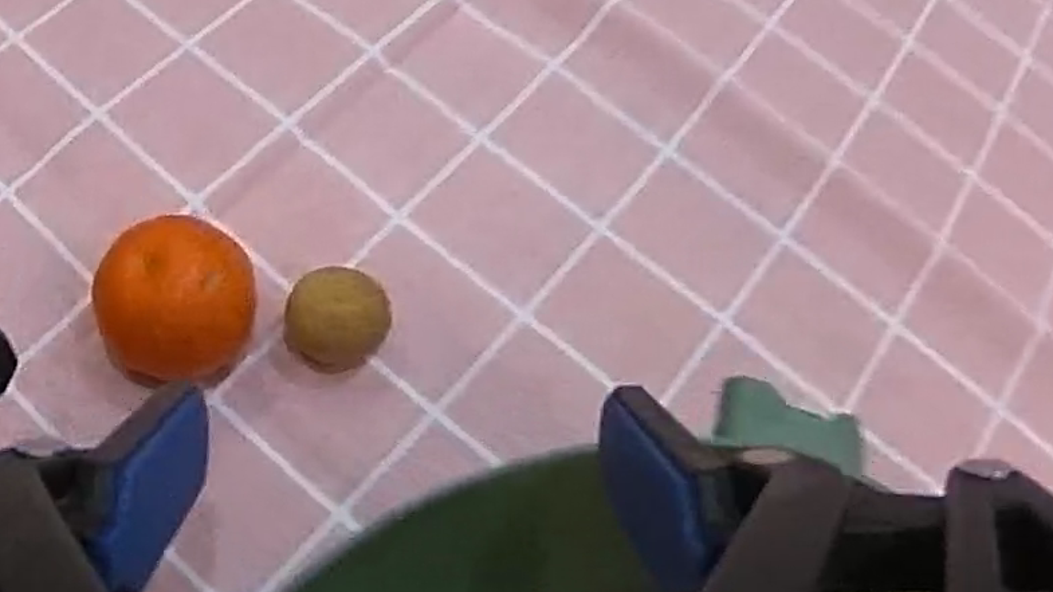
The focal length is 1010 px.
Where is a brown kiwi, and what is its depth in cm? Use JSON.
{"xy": [338, 320], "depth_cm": 25.5}
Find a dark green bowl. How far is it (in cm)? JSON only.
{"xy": [490, 552], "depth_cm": 18.8}
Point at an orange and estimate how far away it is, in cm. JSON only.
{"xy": [175, 297], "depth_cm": 24.1}
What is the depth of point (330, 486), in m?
0.252
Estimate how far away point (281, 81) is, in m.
0.317
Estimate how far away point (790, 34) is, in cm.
34.5
